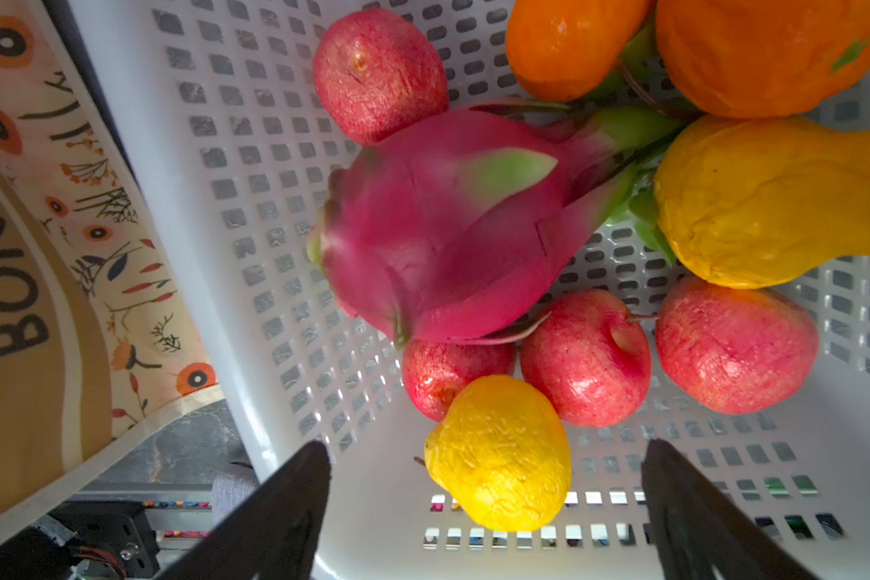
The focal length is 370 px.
In the left-right direction, how far is the yellow fruit at [501, 453] from the fingers? [cm] Answer in JSON. Positive means right.
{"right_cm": 0.7}
If the gripper moves 5.8 cm in the direction it points, is it still short of the yellow fruit at [501, 453], or not? Answer in JSON.
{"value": false}
